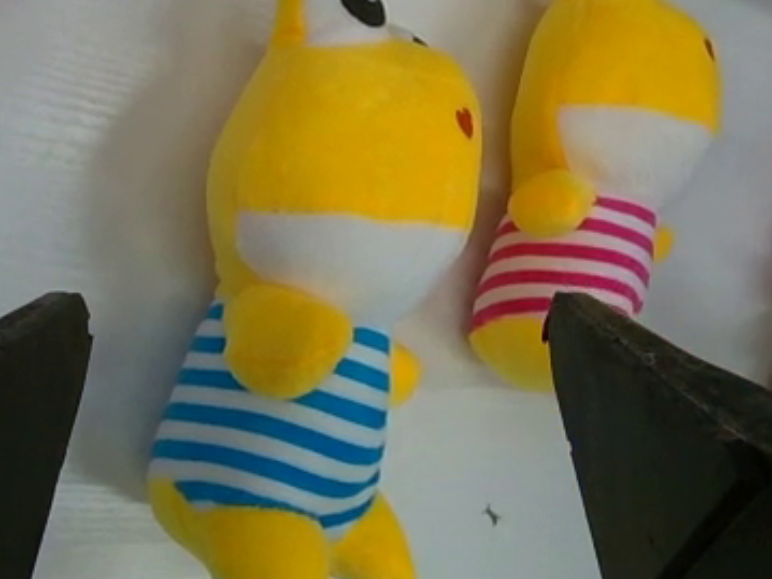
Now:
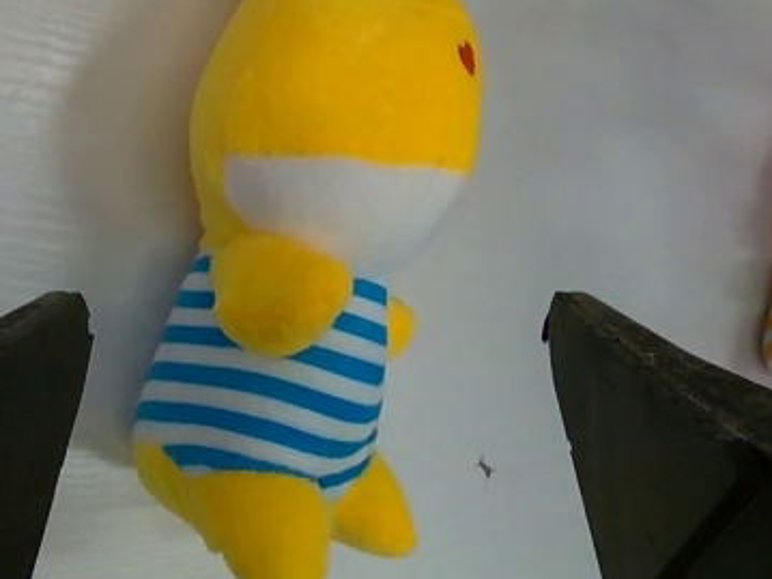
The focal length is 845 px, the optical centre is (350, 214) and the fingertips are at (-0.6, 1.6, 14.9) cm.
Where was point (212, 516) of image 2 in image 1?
[217, 549]
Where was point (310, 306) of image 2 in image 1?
[312, 352]
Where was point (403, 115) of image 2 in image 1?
[402, 175]
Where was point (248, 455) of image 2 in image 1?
[252, 491]
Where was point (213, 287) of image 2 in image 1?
[225, 333]
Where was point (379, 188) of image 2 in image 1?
[379, 243]
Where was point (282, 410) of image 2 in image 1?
[286, 450]
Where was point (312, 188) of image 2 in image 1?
[317, 242]
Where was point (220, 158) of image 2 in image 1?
[233, 213]
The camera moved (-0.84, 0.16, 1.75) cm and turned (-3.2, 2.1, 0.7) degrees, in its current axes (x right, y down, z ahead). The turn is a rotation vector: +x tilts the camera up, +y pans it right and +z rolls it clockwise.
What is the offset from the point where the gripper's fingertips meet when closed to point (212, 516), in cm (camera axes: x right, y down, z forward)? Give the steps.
Match in image 1: (217, 549)
Lens distortion: small
With the camera's turn undone = (217, 549) rotated by (3.2, -2.1, -0.7) degrees = (192, 499)
Disparity in x = 192 - 212 = -20 px
Pixels from centre = 192 - 350 = -158 px
Depth = (focal length × move right - pixels from centre × move ahead) / disparity = (845 × (-0.84) - (-158) × 1.75) / (-20) = (-709.8 - (-276.5)) / (-20) = -433.3 / (-20) = 21.7 cm
Right of the camera = (x - centre x) × depth / focal length = (212 - 350) × 21.7 / 845 = -3.5 cm
Down from the camera = (y - centre y) × depth / focal length = (516 - 214) × 21.7 / 845 = 7.8 cm
Offset = (right, down, depth) - fingertips = (-3.5, 7.8, 21.7) - (-0.6, 1.6, 14.9) = (-2.9, 6.2, 6.8) cm
Between the fingers? no
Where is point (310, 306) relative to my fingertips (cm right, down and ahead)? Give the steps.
Match in image 1: (312, 352)
Lens distortion: small
With the camera's turn undone = (312, 352) rotated by (3.2, -2.1, -0.7) degrees = (283, 305)
Disparity in x = 283 - 310 = -27 px
Pixels from centre = 283 - 350 = -67 px
Depth = (focal length × move right - pixels from centre × move ahead) / disparity = (845 × (-0.84) - (-67) × 1.75) / (-27) = (-709.8 - (-117.25)) / (-27) = -592.55 / (-27) = 21.9 cm
Right of the camera = (x - centre x) × depth / focal length = (310 - 350) × 21.9 / 845 = -1.0 cm
Down from the camera = (y - centre y) × depth / focal length = (306 - 214) × 21.9 / 845 = 2.4 cm
Offset = (right, down, depth) - fingertips = (-1.0, 2.4, 21.9) - (-0.6, 1.6, 14.9) = (-0.4, 0.8, 7.0) cm
Between the fingers? no
